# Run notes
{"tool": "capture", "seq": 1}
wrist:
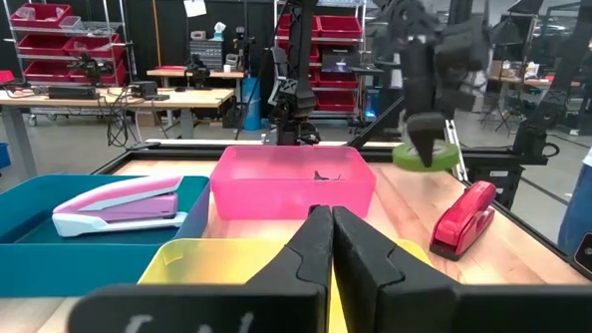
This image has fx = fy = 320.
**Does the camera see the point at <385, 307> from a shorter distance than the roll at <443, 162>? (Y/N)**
Y

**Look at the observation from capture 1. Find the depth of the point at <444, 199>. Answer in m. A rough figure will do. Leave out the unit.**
0.58

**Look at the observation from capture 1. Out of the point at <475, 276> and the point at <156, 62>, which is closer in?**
point at <475, 276>

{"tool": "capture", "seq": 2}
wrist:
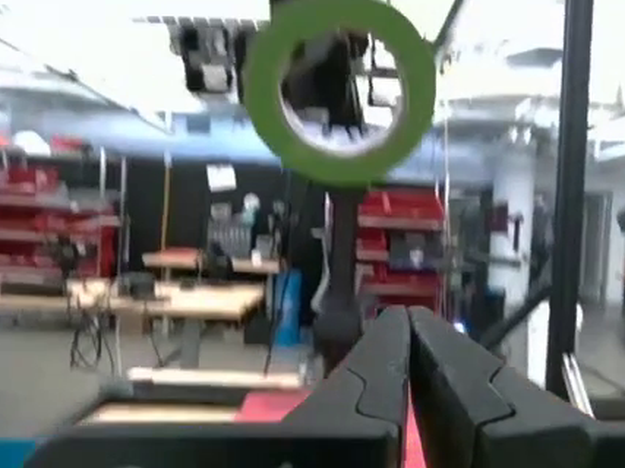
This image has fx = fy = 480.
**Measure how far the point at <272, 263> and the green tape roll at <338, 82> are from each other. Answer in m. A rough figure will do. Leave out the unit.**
3.85

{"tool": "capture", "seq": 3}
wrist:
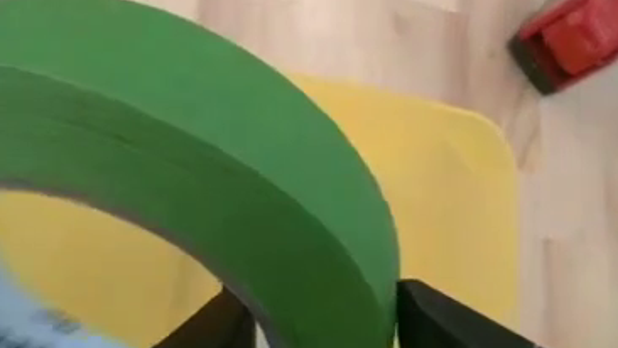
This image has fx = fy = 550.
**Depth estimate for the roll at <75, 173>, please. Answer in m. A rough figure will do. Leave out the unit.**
0.08

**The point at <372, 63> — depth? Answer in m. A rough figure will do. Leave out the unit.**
0.27

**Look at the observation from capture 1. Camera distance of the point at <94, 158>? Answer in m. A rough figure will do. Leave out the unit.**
3.07

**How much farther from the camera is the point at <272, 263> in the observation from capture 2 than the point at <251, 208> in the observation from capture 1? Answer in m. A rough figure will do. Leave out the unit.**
3.69

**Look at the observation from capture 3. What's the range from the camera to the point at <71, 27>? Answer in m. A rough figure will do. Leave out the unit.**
0.08

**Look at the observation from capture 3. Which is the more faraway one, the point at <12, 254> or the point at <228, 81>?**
point at <12, 254>

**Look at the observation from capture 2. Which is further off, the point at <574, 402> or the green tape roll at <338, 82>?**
point at <574, 402>

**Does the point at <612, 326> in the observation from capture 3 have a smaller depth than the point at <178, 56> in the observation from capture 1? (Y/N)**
Y

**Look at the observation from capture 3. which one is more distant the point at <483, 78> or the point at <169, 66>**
point at <483, 78>

